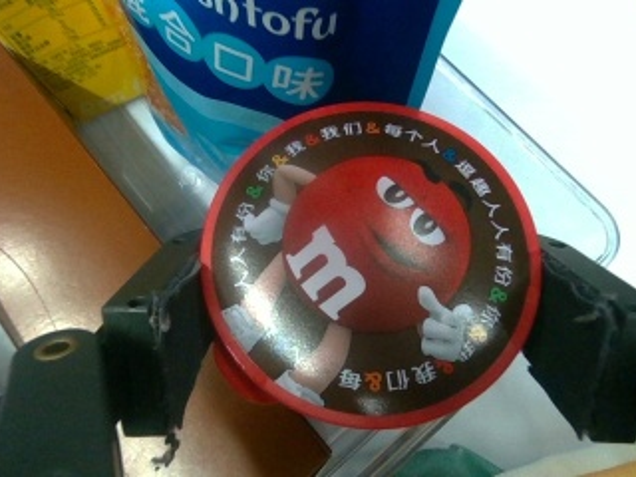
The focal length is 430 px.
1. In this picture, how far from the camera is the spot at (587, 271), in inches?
3.1 inches
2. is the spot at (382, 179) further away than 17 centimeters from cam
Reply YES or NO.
NO
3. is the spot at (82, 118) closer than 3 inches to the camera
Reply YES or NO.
NO
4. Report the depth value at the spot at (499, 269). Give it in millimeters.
81 millimeters
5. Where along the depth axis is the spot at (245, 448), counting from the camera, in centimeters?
11.1 centimeters
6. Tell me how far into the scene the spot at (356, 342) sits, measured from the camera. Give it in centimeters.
7.8 centimeters
